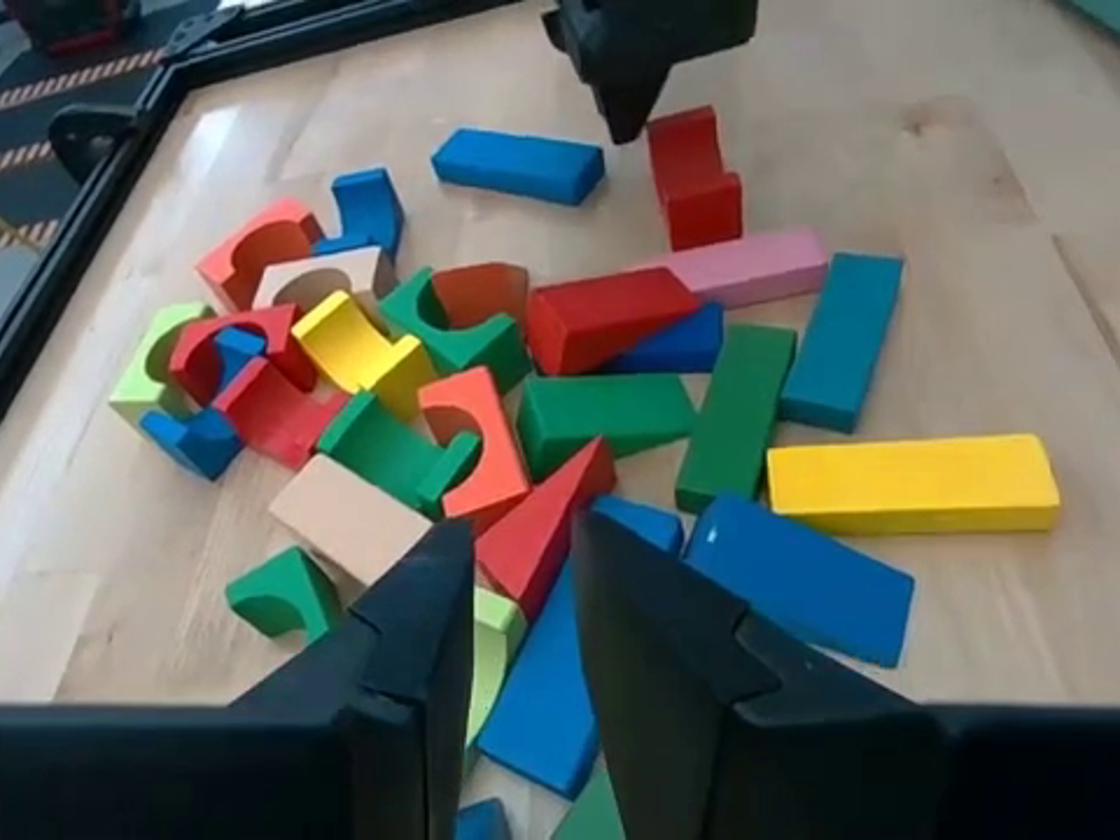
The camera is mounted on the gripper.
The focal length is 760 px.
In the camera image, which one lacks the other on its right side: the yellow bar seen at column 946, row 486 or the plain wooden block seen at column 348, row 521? the yellow bar
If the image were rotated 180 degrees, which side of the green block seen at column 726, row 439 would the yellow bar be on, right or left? left
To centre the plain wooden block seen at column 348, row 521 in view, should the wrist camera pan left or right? left
